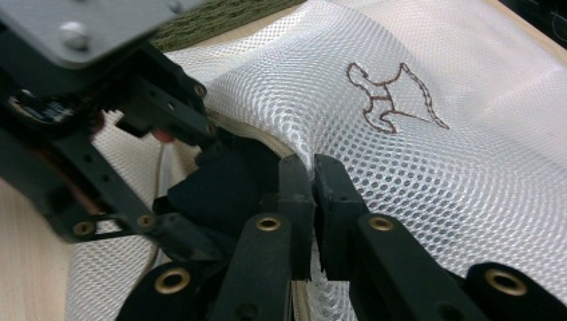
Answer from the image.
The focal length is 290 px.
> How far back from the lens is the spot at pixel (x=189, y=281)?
5.7 cm
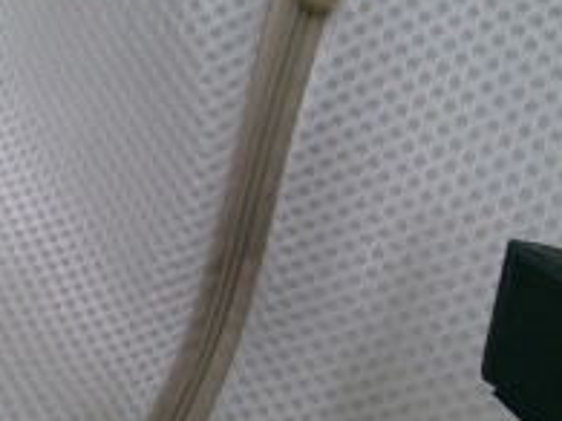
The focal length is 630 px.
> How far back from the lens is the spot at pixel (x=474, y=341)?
15.3 cm
